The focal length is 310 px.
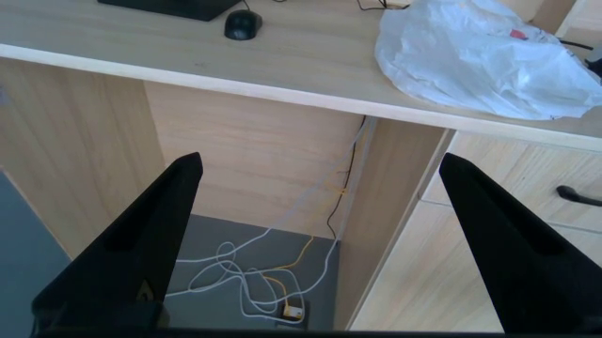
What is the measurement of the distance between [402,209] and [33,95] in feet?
2.519

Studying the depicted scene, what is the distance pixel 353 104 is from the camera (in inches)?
14.86

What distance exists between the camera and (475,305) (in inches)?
26.12

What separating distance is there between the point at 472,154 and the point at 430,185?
7.3 cm

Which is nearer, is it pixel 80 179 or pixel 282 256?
pixel 80 179

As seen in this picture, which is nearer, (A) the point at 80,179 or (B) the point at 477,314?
(B) the point at 477,314

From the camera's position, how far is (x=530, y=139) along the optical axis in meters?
0.378

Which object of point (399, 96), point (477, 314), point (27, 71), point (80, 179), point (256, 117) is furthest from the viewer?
point (256, 117)

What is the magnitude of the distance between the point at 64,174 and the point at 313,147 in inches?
27.08

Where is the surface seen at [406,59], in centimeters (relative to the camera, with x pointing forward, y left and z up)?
(41.0, -13.6, 15.3)

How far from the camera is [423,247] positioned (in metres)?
0.555

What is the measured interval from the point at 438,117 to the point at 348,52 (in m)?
0.199

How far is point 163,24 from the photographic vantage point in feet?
1.654

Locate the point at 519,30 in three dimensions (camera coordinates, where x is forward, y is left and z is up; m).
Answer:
(0.495, -0.345, 0.232)

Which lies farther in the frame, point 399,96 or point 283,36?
point 283,36

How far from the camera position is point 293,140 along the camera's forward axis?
3.350 ft

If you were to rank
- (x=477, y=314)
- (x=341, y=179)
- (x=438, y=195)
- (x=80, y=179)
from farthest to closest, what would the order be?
(x=341, y=179) → (x=80, y=179) → (x=477, y=314) → (x=438, y=195)

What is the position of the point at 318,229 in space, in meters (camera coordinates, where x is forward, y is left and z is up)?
(1.324, -0.060, -0.239)

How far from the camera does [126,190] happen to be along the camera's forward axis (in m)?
0.976

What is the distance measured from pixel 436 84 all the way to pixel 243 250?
1.086m

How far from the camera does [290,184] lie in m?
1.160

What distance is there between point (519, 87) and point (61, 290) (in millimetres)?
401

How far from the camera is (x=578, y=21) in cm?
67.1
